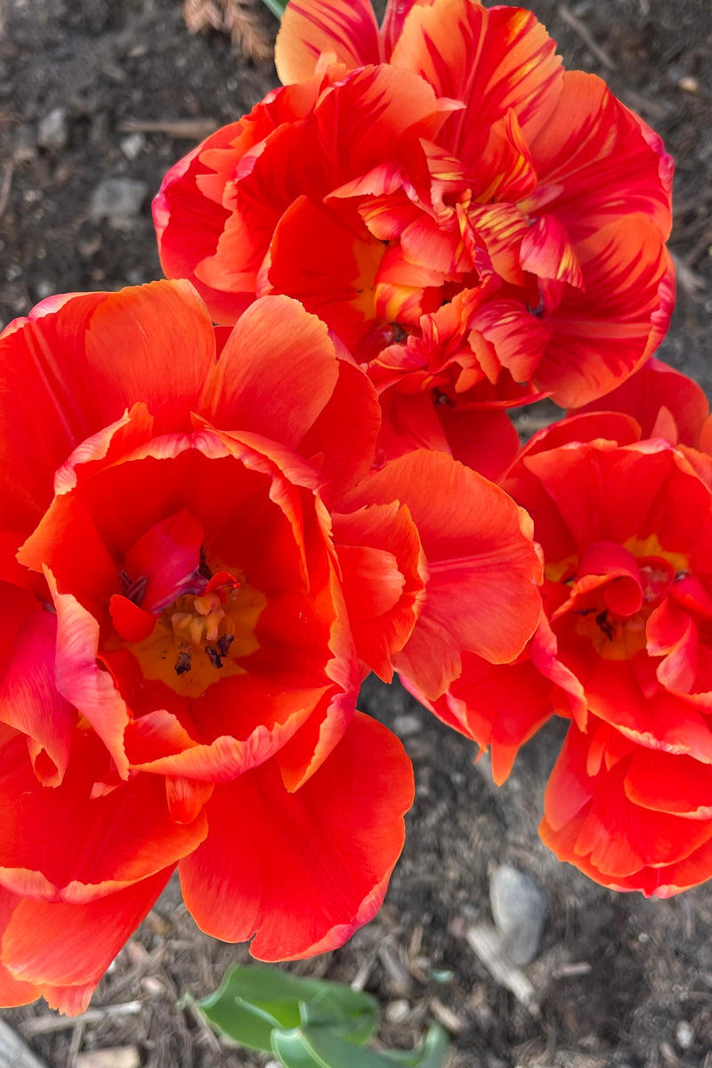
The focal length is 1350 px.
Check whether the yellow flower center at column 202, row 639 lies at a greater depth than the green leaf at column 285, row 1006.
no
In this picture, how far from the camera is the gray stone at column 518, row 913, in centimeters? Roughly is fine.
The gray stone at column 518, row 913 is at a depth of 47 cm.
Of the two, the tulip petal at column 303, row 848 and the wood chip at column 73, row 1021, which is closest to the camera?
Between the tulip petal at column 303, row 848 and the wood chip at column 73, row 1021, the one more in the foreground is the tulip petal.
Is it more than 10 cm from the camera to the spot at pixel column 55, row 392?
yes
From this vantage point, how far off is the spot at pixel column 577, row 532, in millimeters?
The spot at pixel column 577, row 532 is at a depth of 365 mm.
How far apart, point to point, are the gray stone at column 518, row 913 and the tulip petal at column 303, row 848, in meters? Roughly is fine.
The distance from the gray stone at column 518, row 913 to the tulip petal at column 303, row 848 is 0.19 m.
